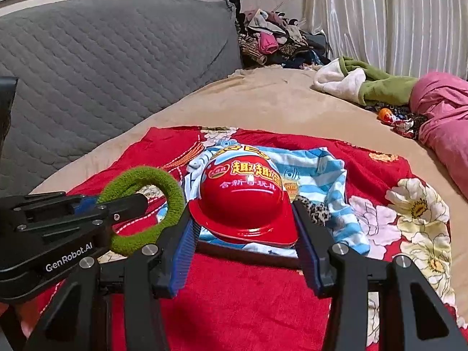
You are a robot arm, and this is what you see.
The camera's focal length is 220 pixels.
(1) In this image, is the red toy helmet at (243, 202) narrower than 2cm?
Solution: no
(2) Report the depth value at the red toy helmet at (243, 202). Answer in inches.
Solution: 3.6in from the camera.
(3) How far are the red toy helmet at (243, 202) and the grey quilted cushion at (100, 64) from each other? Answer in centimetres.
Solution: Roughly 85.9cm.
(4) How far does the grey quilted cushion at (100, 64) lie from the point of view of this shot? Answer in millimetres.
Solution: The depth is 659mm.
